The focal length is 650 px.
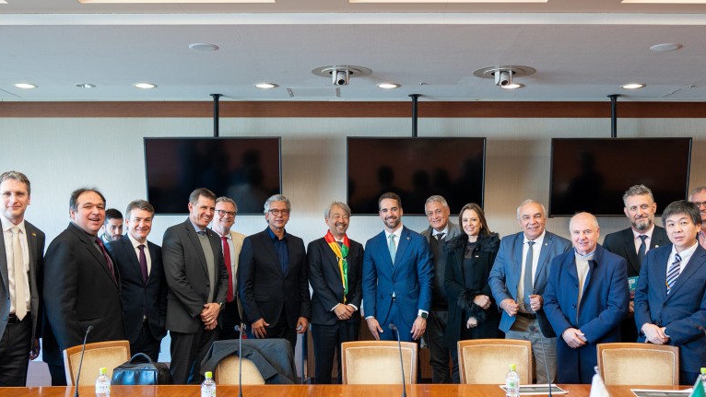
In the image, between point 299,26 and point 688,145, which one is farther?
point 688,145

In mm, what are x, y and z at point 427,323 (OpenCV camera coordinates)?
(599, 1012, 5223)

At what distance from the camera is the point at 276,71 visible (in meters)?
5.36

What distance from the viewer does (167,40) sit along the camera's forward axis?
14.3 ft

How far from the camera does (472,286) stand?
4.89m

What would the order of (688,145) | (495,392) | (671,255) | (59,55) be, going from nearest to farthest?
(495,392) < (671,255) < (59,55) < (688,145)

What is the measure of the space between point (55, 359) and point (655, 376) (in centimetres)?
355

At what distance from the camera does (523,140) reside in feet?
23.3

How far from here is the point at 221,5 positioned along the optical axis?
3840 millimetres

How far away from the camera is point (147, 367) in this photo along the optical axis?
3262 millimetres

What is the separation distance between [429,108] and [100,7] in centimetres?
395

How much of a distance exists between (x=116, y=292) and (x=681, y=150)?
17.7 ft

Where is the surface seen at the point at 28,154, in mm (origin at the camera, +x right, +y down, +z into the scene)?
(-3581, -488, 7055)

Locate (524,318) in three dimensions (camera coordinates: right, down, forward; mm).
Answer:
(1215, 847, 4583)

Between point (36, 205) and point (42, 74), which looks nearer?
point (42, 74)

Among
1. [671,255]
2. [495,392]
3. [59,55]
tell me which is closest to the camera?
[495,392]

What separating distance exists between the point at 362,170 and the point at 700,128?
379 centimetres

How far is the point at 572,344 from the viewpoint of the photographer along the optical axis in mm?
4074

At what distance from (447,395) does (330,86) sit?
11.9 ft

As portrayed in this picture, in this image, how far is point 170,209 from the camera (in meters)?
6.54

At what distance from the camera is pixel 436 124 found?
7056 millimetres

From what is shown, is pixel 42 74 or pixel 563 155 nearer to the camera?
pixel 42 74

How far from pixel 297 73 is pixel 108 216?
2.18 m
